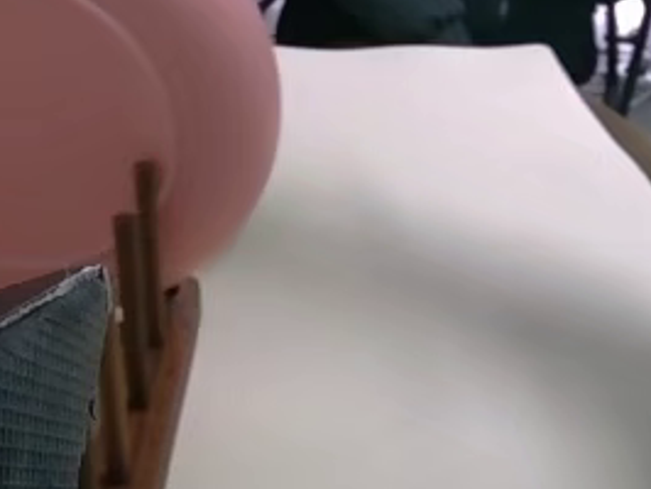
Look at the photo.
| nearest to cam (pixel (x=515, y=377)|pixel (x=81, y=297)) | Pixel (x=81, y=297) |
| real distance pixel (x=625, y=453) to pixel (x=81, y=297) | 30 centimeters |
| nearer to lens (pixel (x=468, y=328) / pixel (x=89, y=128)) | Pixel (x=89, y=128) |
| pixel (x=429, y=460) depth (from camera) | 35 centimeters |
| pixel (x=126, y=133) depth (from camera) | 35 centimeters |
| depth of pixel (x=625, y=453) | 36 centimeters |
